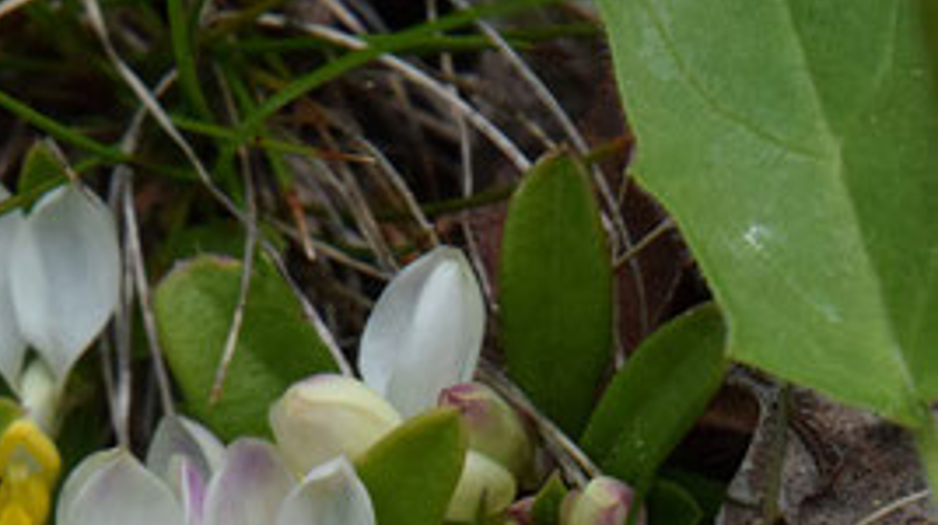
Q: How long is it, the green leaf at (558, 292)? No need to be exact.
A: 2 centimetres
Q: Tell me if the green leaf at (558, 292) would slide into a 2 centimetres opening without touching the sides.
A: Yes
